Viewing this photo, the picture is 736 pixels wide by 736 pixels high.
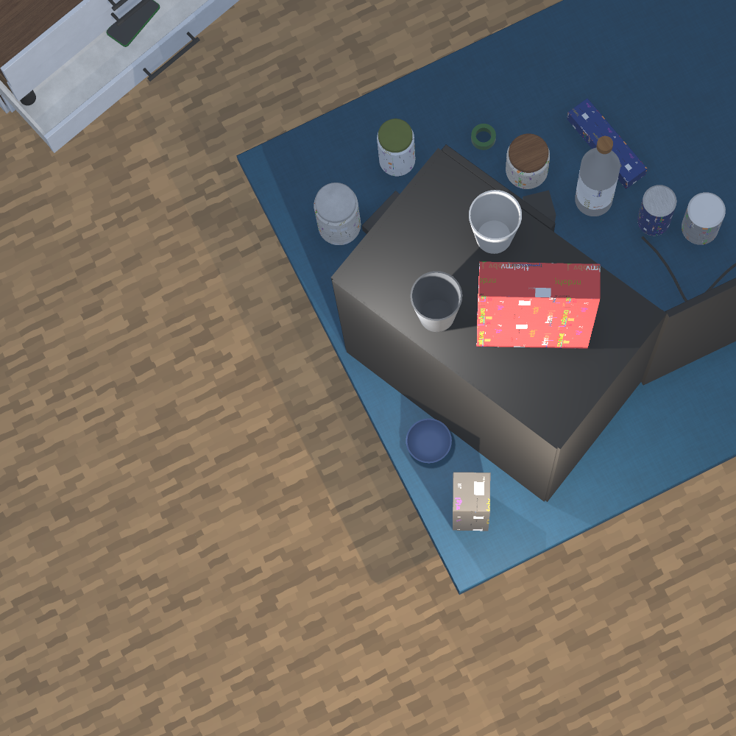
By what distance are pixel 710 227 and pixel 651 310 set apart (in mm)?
486

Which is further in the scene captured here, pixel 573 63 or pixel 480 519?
pixel 573 63

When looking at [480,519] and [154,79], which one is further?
[154,79]

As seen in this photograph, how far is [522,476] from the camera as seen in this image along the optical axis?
3.64 meters

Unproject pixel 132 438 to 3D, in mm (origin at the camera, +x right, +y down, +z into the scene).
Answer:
(-568, 170, 4593)

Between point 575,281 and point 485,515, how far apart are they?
67.1 centimetres

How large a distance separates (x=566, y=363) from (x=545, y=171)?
65.7 cm

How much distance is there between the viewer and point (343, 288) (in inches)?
131.22

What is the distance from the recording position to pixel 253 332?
4649 mm

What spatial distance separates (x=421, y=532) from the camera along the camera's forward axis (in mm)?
4503

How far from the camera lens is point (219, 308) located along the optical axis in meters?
4.67

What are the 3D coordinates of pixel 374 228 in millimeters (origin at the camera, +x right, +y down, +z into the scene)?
(11, -246, 3359)

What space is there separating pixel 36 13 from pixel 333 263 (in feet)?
3.62

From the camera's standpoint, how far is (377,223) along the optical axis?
3.36 metres

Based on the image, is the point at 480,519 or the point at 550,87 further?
the point at 550,87

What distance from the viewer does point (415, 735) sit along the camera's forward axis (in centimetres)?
438.1

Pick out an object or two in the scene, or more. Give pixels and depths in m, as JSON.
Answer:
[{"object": "box", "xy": [536, 304], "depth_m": 3.042}]

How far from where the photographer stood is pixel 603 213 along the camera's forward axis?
12.602 ft
